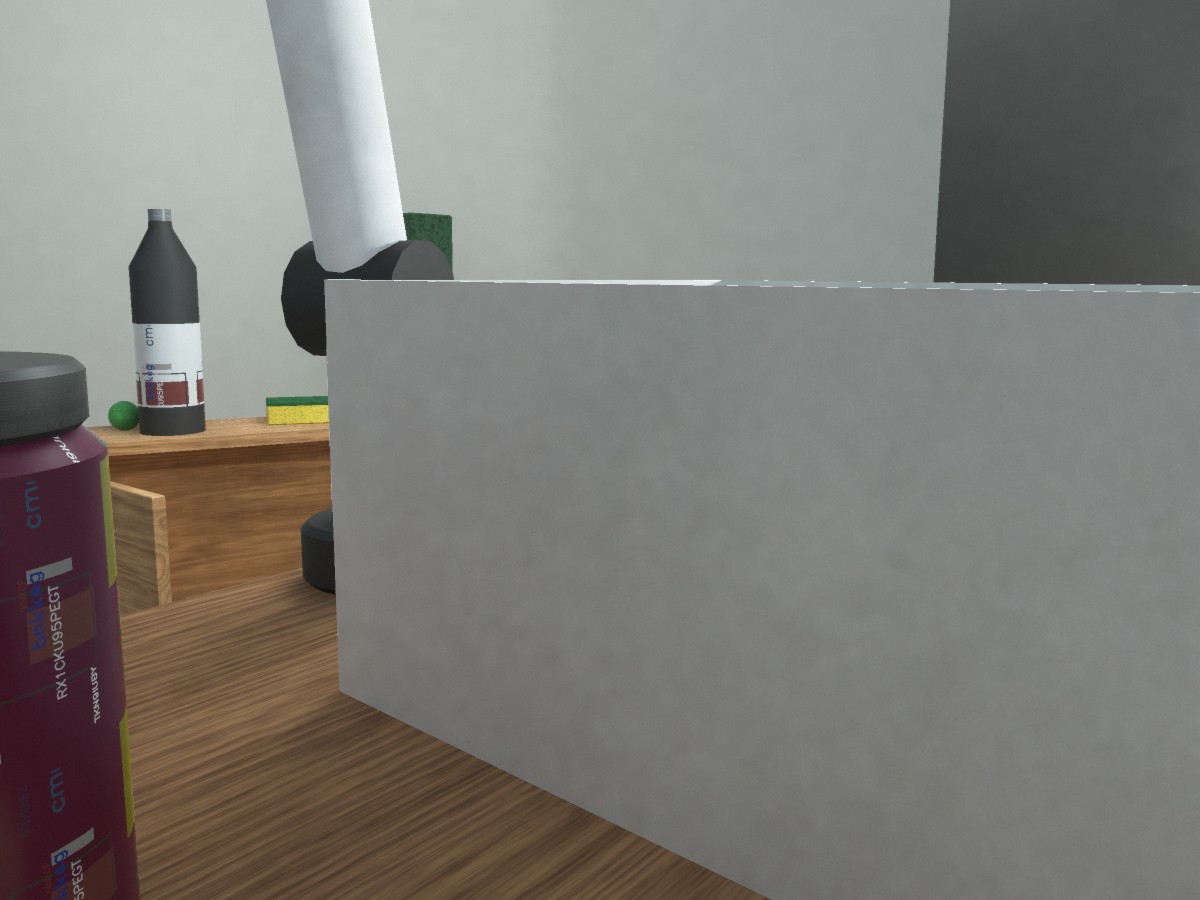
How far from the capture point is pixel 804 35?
11.314ft

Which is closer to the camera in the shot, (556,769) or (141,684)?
(556,769)

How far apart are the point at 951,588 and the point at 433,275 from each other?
386mm

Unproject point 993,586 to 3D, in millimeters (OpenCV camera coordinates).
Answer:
(90, 31, 237)

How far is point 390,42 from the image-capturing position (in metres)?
2.783

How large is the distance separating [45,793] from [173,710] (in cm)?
21.3

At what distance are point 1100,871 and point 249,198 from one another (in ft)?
8.987

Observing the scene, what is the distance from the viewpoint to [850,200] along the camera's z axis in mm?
3651

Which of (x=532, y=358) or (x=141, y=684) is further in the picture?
(x=141, y=684)

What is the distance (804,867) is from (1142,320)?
6.56 inches

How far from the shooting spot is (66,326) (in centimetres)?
250.3

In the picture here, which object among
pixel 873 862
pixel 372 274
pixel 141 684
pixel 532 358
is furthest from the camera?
pixel 372 274

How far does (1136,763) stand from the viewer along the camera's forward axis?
0.220m

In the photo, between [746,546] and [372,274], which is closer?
[746,546]

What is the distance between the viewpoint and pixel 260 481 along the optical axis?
166.0 centimetres

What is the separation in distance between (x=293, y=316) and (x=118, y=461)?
1141mm

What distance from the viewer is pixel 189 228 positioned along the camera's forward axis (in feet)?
8.550

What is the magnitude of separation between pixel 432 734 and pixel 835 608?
190 mm

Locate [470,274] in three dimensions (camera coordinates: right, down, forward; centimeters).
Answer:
(-37.3, -50.5, 299.3)

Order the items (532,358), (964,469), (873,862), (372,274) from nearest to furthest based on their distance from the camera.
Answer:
(964,469), (873,862), (532,358), (372,274)

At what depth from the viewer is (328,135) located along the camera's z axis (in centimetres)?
51.7

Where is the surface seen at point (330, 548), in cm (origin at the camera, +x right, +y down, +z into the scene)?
(-14.4, 5.3, 55.7)

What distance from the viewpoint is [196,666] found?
46.1cm
